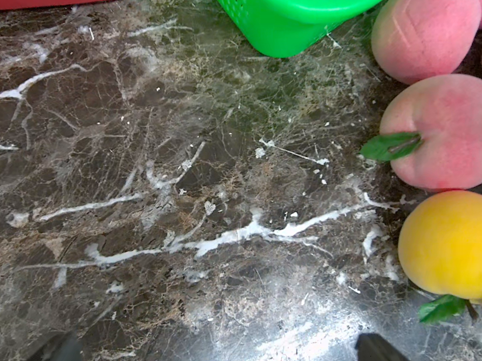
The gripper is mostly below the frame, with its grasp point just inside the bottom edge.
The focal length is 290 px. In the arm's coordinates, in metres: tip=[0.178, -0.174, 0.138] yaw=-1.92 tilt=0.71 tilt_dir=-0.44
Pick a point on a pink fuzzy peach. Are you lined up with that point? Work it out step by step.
Pink fuzzy peach: at (426, 24)
Where the gripper would land if lowered vertically: (203, 295)
Gap right in the picture ≈ 0.165 m
Gap up in the picture ≈ 0.186 m
Picture right, in the arm's axes = (cos(yaw), sin(yaw)) = (cos(-1.92), sin(-1.92)) = (-0.342, -0.940)
Picture up, in the arm's axes = (-sin(yaw), cos(yaw)) = (0.940, -0.342)
Move = gap right × picture right + gap up × picture up = 0.165 × (-0.342, -0.940) + 0.186 × (0.940, -0.342) = (0.118, -0.219) m
Goal = tip + move = (0.178, -0.174) + (0.118, -0.219) = (0.296, -0.393) m
Length of the move = √(0.118² + (-0.219)²) = 0.249 m
Lined up (within 0.02 m)? 0.249 ≥ 0.02, so no
